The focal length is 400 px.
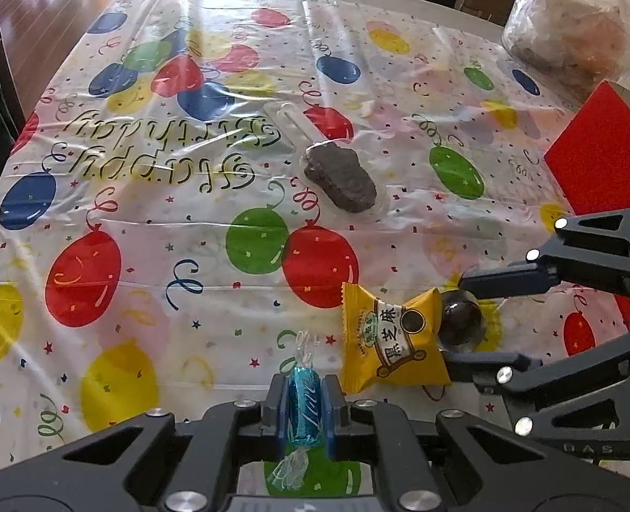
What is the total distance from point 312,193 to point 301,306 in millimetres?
77

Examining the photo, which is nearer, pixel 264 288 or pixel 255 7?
pixel 264 288

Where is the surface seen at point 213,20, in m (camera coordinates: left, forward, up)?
(0.100, 0.345, 0.241)

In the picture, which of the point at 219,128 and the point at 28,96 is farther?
the point at 28,96

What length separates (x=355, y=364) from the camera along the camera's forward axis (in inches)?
6.89

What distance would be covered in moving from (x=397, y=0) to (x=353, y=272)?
47.7cm

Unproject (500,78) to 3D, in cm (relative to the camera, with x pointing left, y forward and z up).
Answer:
(-22.6, 41.7, 22.2)

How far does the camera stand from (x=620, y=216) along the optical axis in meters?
0.17

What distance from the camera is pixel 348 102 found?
0.999 ft

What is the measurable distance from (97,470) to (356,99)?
1.022ft

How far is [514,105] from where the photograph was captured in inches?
15.10

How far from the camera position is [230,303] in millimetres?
194

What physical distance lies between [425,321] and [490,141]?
229mm

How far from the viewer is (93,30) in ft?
1.02

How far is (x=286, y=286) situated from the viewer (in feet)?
0.68

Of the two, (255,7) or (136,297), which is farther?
(255,7)

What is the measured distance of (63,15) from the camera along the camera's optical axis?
1.76 m
